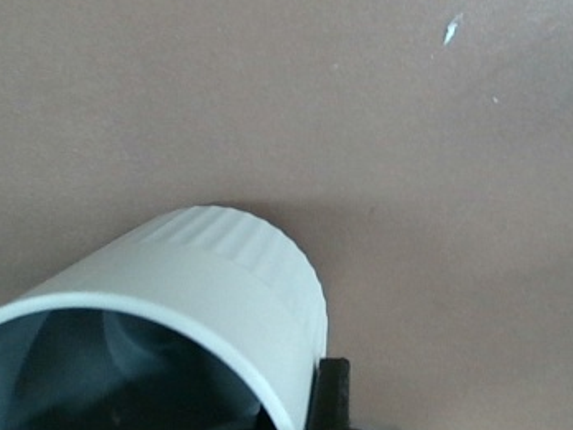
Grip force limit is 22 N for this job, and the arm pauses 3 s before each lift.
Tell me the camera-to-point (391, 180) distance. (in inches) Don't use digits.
Eight inches.
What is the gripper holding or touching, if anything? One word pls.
cup
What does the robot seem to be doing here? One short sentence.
It seems to be gripping or about to grip a hollow white cup-like object.
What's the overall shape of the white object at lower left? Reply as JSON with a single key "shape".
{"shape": "cylinder"}
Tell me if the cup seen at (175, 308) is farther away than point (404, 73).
No.
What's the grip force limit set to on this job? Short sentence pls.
The grip force limit is 22 N.
